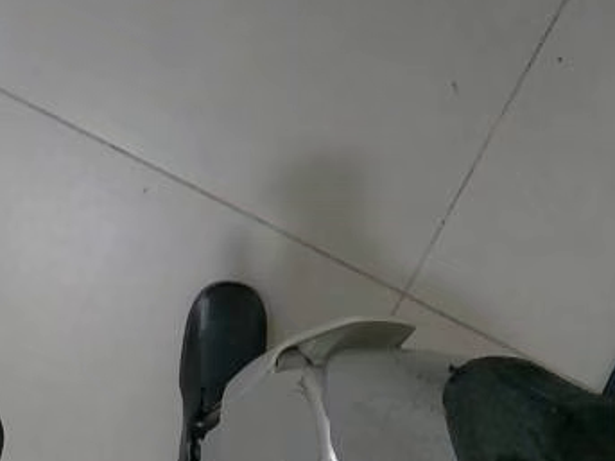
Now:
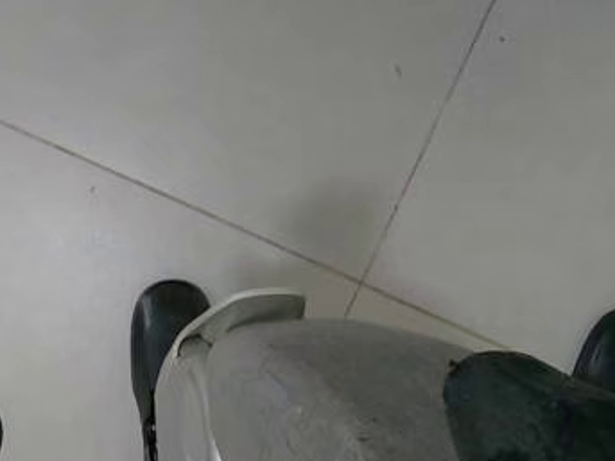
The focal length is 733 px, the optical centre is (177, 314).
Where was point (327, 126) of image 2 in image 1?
[381, 138]
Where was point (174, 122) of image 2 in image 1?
[230, 128]
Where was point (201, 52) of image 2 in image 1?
[261, 59]
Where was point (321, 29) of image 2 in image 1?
[382, 42]
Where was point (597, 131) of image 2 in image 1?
out of view
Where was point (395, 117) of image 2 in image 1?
[448, 133]
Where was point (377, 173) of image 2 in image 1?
[427, 187]
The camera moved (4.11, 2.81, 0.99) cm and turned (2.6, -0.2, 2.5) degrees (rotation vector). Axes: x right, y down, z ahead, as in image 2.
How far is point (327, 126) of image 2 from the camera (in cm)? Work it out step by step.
Match in image 1: (381, 138)
Lens distortion: small
Corrected for the turn = (381, 138) rotated by (-2.6, 0.2, -2.5) degrees = (375, 164)
Shift in x = 375 − 327 = 48 px
Pixels from centre = 375 − 177 = 198 px
Depth = (focal length × move right − pixels from centre × move ahead) / shift = (733 × 4.11 − 198 × 0.99) / 48 = (3012.63 − 196.02) / 48 = 2816.61 / 48 = 58.7 cm
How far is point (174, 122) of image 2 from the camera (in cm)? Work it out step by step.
Match in image 1: (230, 128)
Lens distortion: small
Corrected for the turn = (230, 128) rotated by (-2.6, 0.2, -2.5) degrees = (225, 161)
Shift in x = 225 − 174 = 51 px
Pixels from centre = 225 − 177 = 48 px
Depth = (focal length × move right − pixels from centre × move ahead) / shift = (733 × 4.11 − 48 × 0.99) / 51 = (3012.63 − 47.52) / 51 = 2965.11 / 51 = 58.1 cm
